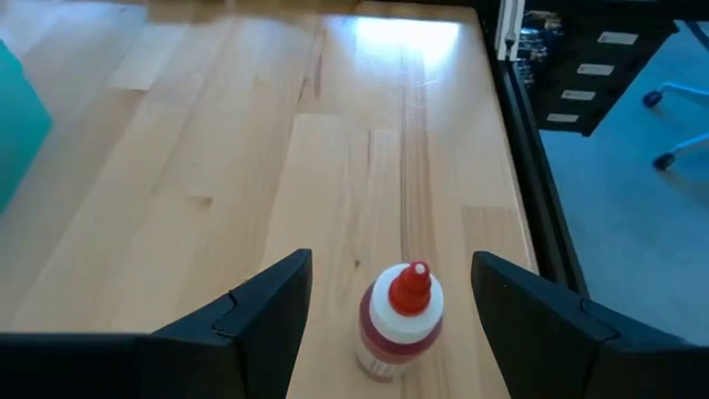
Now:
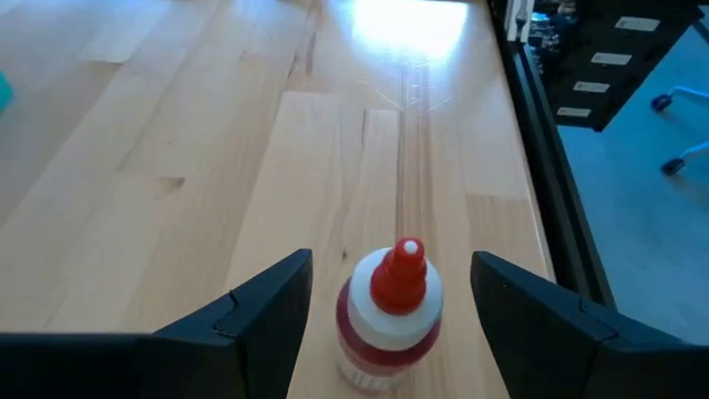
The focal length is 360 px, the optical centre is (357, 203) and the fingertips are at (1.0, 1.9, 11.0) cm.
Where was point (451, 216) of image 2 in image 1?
[449, 228]
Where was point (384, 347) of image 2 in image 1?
[398, 341]
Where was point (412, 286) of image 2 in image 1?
[420, 296]
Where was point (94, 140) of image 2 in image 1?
[129, 164]
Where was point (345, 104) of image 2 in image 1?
[351, 125]
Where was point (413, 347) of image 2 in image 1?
[421, 341]
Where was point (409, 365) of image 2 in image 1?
[417, 355]
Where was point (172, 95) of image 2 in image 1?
[195, 121]
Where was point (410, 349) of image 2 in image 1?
[418, 342]
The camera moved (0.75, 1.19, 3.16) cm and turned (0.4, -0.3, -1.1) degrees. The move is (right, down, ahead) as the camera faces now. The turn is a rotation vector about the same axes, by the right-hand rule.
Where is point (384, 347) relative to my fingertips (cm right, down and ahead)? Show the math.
Match in image 1: (398, 341)
Lens distortion: small
Without the rotation = (398, 341) rotated by (-0.4, 0.3, 1.1) degrees = (397, 345)
Disparity in x = 397 - 384 = 13 px
Pixels from centre = 397 - 357 = 40 px
Depth = (focal length × move right - pixels from centre × move ahead) / disparity = (360 × 0.75 - 40 × 3.16) / 13 = (270 - 126.4) / 13 = 143.6 / 13 = 11.0 cm
Right of the camera = (x - centre x) × depth / focal length = (384 - 357) × 11.0 / 360 = 0.8 cm
Down from the camera = (y - centre y) × depth / focal length = (347 - 203) × 11.0 / 360 = 4.4 cm
Offset = (right, down, depth) - fingertips = (0.8, 4.4, 11.0) - (1.0, 1.9, 11.0) = (-0.2, 2.5, 0.0) cm
Between the fingers? no
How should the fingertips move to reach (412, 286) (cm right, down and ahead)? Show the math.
Match in image 1: (420, 296)
Lens distortion: small
Without the rotation = (420, 296) rotated by (-0.4, 0.3, 1.1) degrees = (420, 300)
Disparity in y = 300 - 286 = 14 px
Pixels from centre = 300 - 203 = 97 px
Depth = (focal length × move down - pixels from centre × move ahead) / disparity = (360 × 1.19 - 97 × 3.16) / 14 = (428.4 - 306.52) / 14 = 121.88 / 14 = 8.7 cm
Right of the camera = (x - centre x) × depth / focal length = (412 - 357) × 8.7 / 360 = 1.3 cm
Down from the camera = (y - centre y) × depth / focal length = (286 - 203) × 8.7 / 360 = 2.0 cm
Offset = (right, down, depth) - fingertips = (1.3, 2.0, 8.7) - (1.0, 1.9, 11.0) = (0.3, 0.1, -2.3) cm
Between the fingers? yes
